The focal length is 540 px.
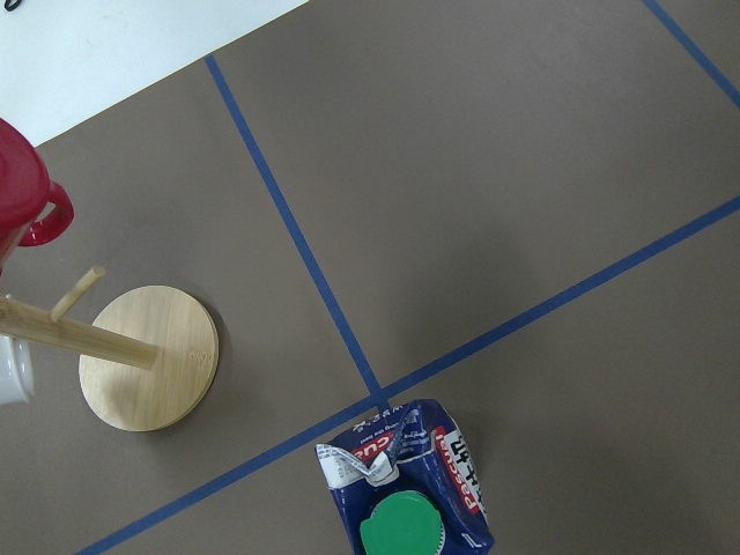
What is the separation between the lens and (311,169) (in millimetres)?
513

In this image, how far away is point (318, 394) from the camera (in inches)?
17.83

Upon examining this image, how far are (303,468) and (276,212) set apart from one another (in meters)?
0.23

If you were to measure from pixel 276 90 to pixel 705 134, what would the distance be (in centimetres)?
39.9

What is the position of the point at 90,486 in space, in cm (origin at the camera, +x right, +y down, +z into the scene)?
(-24.0, 17.6, 46.0)

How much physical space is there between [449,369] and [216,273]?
0.23 m

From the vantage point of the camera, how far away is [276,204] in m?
0.51

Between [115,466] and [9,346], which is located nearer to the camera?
[9,346]

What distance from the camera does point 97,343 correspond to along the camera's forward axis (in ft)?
1.29

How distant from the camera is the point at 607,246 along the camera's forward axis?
45.1cm

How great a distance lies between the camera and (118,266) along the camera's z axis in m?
0.52

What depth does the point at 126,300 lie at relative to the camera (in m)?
0.49

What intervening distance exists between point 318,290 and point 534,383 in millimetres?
198

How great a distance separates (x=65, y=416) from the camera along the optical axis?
48.1 cm

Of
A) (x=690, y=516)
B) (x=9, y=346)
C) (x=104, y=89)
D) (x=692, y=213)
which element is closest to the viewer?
(x=9, y=346)

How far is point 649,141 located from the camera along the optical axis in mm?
471

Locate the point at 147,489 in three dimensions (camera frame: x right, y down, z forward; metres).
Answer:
(-0.188, 0.176, 0.452)

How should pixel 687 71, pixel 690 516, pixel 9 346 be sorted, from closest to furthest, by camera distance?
pixel 9 346, pixel 690 516, pixel 687 71

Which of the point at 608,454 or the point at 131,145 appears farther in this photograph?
the point at 131,145

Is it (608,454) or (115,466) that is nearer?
(608,454)

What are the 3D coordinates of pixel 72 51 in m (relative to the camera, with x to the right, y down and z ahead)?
(-0.370, -0.285, 0.665)

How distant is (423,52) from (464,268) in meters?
0.23

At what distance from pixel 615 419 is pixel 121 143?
20.81 inches
